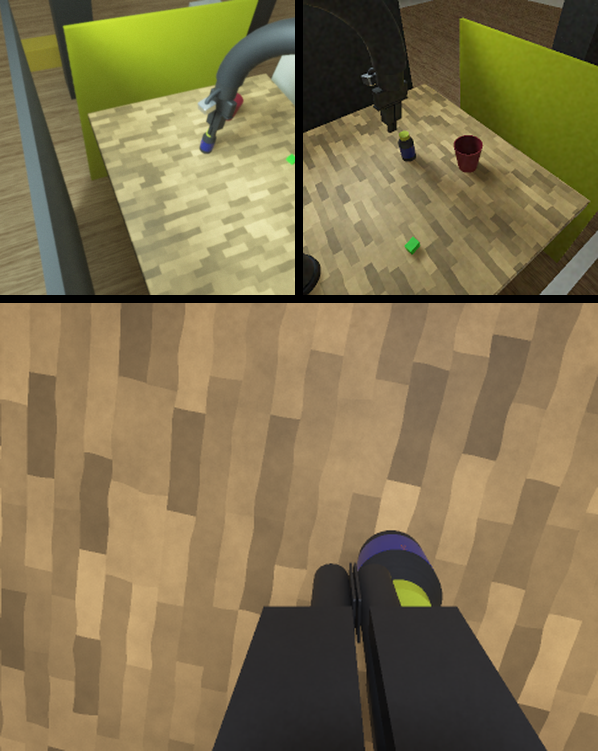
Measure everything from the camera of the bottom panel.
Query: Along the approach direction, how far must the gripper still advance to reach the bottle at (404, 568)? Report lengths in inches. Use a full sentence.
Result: Only counting the approach direction, the bottle at (404, 568) is forward of the fingertip plane by 1.3in.
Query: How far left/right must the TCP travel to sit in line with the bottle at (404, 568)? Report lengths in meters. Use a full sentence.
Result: Measured left/right from the fingertips, the bottle at (404, 568) sits 0.027m right.
